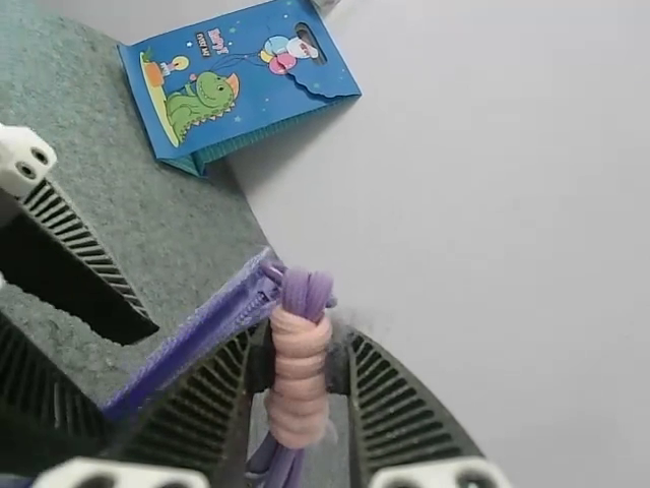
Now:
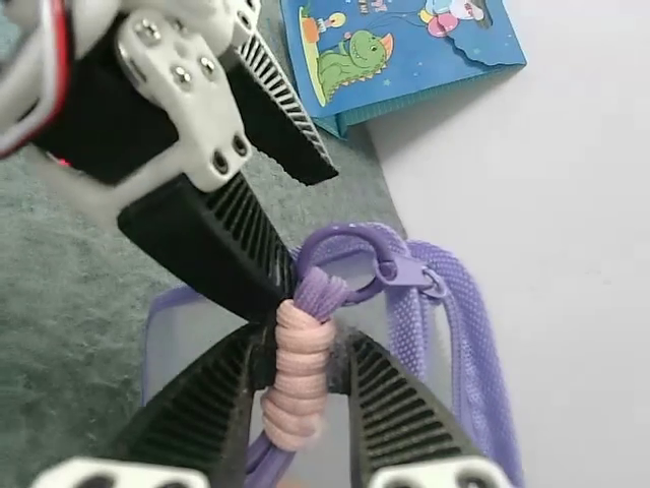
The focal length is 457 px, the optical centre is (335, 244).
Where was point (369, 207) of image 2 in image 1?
[239, 241]
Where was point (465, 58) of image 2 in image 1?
[307, 92]
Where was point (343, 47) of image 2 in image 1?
[190, 88]
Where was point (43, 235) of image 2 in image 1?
out of view
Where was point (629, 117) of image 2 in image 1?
[449, 133]
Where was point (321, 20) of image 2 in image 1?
[164, 64]
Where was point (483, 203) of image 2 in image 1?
[345, 222]
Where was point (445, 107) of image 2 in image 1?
[298, 138]
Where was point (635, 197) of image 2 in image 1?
[465, 200]
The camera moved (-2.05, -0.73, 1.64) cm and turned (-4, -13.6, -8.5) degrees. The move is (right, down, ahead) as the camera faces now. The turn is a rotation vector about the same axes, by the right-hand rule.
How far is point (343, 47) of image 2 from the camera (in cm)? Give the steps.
Same point in image 1: (190, 88)
Lens distortion: small
With the camera's turn undone = (190, 88) rotated by (4, 13.6, 8.5) degrees = (327, 47)
Shift in x = 327 - 343 = -16 px
Pixels from centre = 327 - 335 = -8 px
Depth = (focal length · move right - pixels from centre · move ahead) / shift = (457 · (-2.05) - (-8) · 1.64) / (-16) = (-936.85 - (-13.12)) / (-16) = -923.73 / (-16) = 57.7 cm
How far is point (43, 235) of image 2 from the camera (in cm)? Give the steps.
Same point in image 1: out of view, so can't triangulate
Depth by eye ≈ 27.9 cm
